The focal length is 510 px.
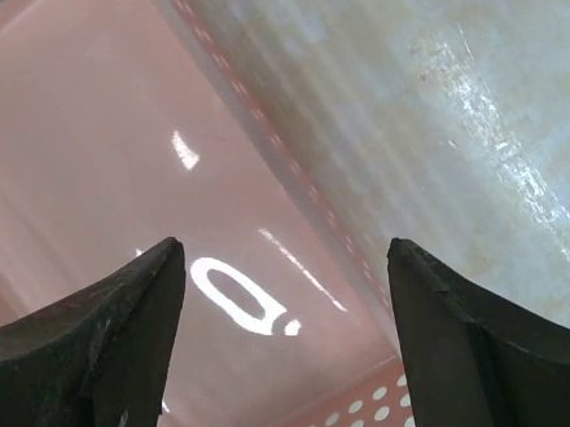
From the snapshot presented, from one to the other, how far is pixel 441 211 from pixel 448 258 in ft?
0.083

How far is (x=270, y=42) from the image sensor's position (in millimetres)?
251

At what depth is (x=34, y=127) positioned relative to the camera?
0.280 meters

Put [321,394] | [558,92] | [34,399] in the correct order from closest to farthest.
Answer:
[34,399] → [558,92] → [321,394]

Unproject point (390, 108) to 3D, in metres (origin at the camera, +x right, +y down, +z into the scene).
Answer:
(0.053, -0.053, 0.250)

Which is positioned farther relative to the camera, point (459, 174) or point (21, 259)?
point (21, 259)

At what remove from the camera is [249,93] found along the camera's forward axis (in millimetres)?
257

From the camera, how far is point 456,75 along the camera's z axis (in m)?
0.242

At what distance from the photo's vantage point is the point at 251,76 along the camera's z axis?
256mm

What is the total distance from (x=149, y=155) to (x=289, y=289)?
10.5 centimetres

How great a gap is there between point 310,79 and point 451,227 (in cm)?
10.5

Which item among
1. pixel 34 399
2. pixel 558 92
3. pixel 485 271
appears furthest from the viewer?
pixel 485 271

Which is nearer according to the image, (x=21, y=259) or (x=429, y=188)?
(x=429, y=188)

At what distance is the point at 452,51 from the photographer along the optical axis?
23.9 centimetres

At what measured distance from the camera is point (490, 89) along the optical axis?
0.790 feet

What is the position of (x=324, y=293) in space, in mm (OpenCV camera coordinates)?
(22, 43, 278)

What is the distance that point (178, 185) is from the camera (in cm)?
27.6

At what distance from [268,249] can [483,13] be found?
0.527 feet

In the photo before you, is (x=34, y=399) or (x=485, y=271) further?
(x=485, y=271)

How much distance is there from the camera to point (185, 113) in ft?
0.871

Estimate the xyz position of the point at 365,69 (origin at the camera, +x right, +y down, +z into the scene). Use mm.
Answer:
(40, -72, 247)

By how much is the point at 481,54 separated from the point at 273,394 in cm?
21.5

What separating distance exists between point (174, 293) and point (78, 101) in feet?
0.586
